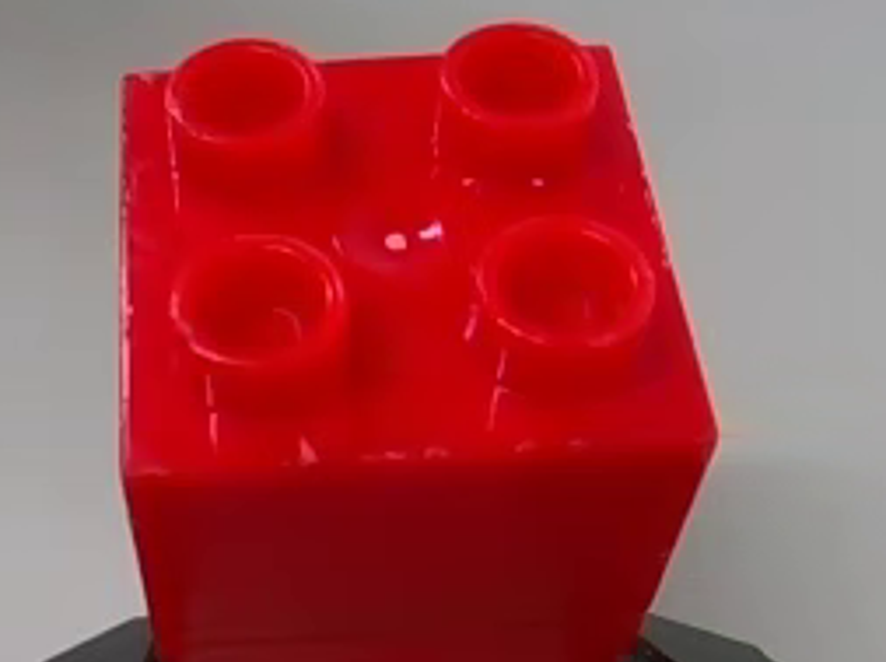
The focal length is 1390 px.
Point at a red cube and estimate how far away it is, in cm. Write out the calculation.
Position in the image: (411, 390)
Opposite edges: (125, 409), (702, 378)
Span in pixels = √((702 − 125)² + (409 − 378)²) = 578 px
Physical span ≈ 3.2 cm
Depth = focal length × physical span ÷ span in pixels = 1390 × 3.2 ÷ 578 = 7.7 cm
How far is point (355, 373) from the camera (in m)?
0.078
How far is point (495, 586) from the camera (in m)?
0.084
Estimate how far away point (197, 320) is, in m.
0.078
